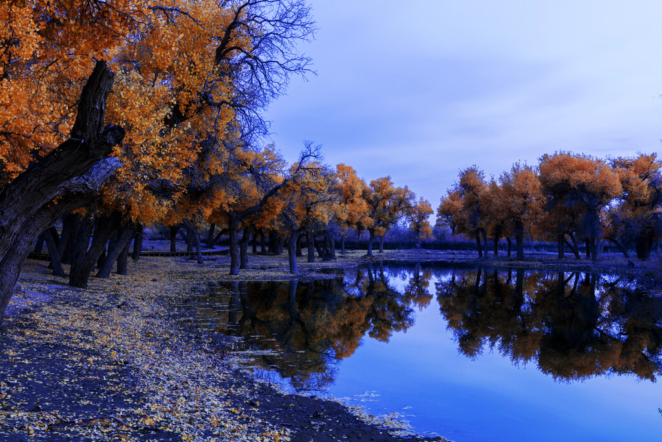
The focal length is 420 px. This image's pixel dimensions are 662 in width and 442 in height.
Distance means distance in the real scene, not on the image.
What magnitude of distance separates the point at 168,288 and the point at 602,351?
72.3ft

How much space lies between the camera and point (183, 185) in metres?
20.8

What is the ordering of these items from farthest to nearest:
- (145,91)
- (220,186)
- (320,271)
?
(320,271), (220,186), (145,91)

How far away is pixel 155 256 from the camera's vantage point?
54000 mm

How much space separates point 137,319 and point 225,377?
22.3 feet

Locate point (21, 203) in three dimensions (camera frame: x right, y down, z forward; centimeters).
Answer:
(-576, -32, 773)

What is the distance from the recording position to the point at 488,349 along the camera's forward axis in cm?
1515

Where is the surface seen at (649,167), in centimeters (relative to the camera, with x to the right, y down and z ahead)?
(3763, -626, 4909)

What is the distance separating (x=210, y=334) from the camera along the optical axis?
1411 centimetres

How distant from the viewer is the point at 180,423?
21.3 ft

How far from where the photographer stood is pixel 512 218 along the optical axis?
5638cm

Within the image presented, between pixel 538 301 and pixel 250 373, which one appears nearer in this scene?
pixel 250 373

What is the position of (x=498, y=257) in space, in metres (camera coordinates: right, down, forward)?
(27.13, 5.88, 67.44)

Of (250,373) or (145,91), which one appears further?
(145,91)

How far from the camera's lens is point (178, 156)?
17.1 meters

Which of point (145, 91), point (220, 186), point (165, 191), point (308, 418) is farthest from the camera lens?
point (220, 186)

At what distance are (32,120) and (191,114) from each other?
6150 millimetres

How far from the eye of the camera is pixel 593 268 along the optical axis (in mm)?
46031

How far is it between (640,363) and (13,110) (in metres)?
19.5

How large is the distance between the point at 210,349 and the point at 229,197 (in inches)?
612

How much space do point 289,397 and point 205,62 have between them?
13.2m

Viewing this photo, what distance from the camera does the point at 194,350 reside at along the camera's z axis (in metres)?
11.7

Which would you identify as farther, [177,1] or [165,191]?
[165,191]
